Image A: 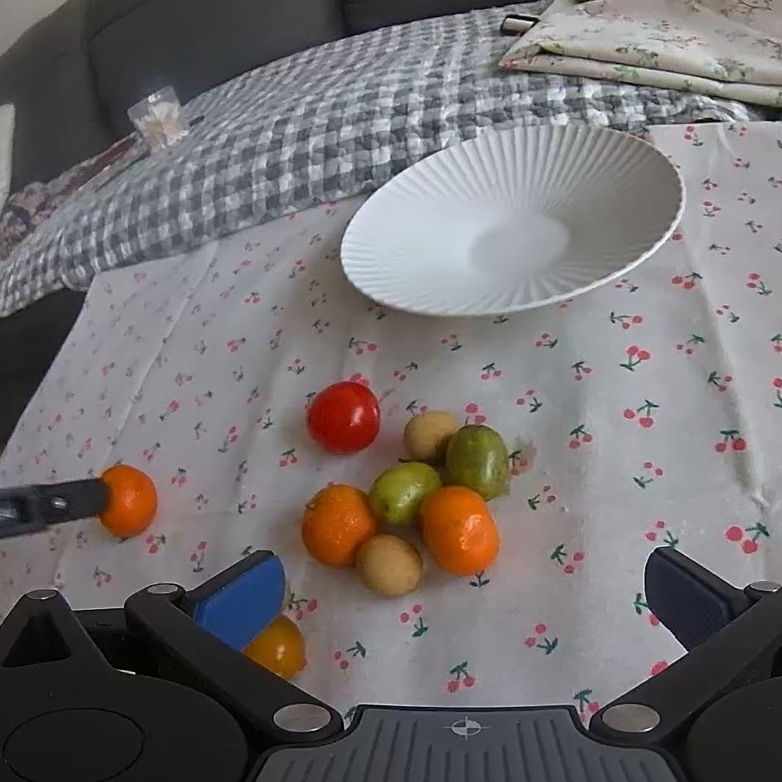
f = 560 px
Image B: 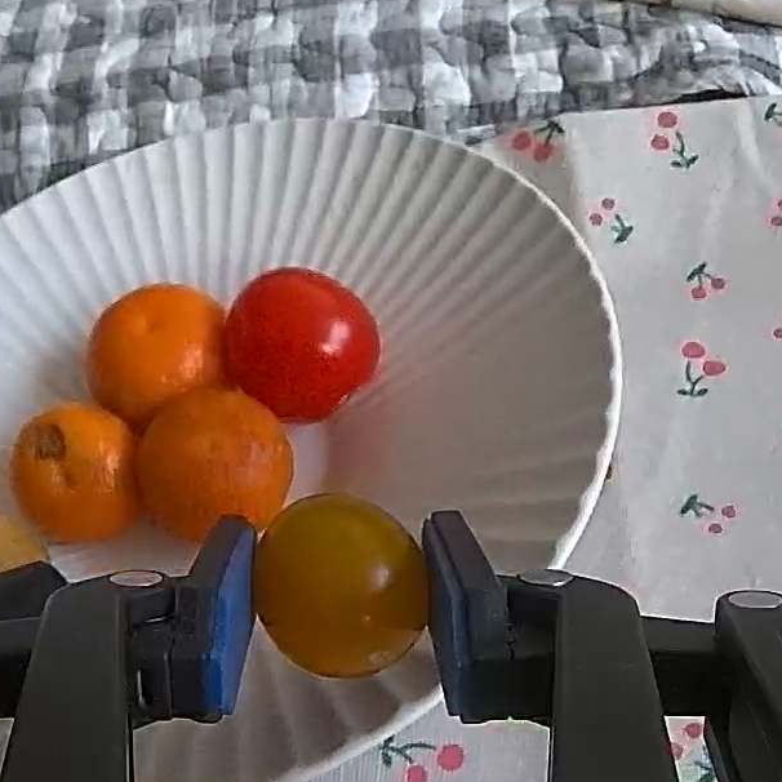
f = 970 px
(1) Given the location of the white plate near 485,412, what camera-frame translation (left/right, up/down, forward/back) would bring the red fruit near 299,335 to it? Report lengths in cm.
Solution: 4.3 right, 1.7 down, 1.4 back
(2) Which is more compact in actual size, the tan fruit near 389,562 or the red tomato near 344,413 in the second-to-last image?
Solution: tan fruit
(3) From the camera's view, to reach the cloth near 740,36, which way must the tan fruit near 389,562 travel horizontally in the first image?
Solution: right
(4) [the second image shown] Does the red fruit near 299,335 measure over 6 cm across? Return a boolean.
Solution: false
